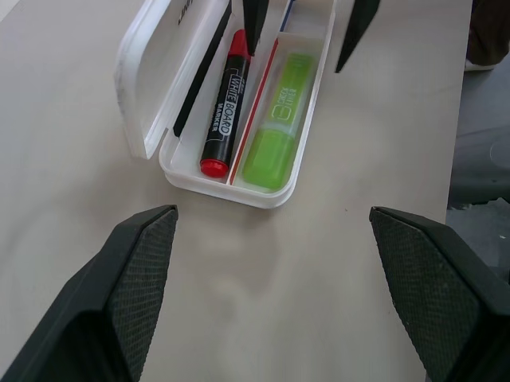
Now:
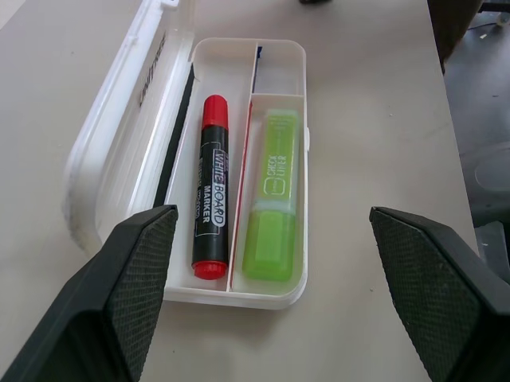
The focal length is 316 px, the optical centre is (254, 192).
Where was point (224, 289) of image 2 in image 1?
[224, 182]
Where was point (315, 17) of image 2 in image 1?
out of view
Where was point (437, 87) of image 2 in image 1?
[455, 49]
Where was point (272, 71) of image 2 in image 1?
[302, 14]
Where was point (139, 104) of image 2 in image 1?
[178, 22]
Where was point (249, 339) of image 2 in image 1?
[238, 226]
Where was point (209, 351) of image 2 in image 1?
[205, 229]
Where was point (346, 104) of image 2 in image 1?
[363, 53]
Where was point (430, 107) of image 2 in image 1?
[442, 66]
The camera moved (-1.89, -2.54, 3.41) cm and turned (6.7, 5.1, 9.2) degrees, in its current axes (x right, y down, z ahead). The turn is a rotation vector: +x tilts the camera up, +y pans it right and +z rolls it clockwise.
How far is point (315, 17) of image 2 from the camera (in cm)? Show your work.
In image 1: out of view, so can't triangulate
Depth by eye ≈ 26.6 cm
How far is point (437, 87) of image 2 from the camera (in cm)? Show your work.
In image 1: (455, 49)
Lens distortion: small
Corrected for the turn = (455, 49) rotated by (-6.7, -5.1, -9.2) degrees = (390, 72)
Shift in x = 390 − 437 = -47 px
Pixels from centre = 390 − 254 = 136 px
Depth = (focal length × move right − pixels from centre × move ahead) ÷ shift = (316 × (-1.89) − 136 × 3.41) ÷ (-47) = (-597.24 − 463.76) ÷ (-47) = -1061 ÷ (-47) = 22.6 cm
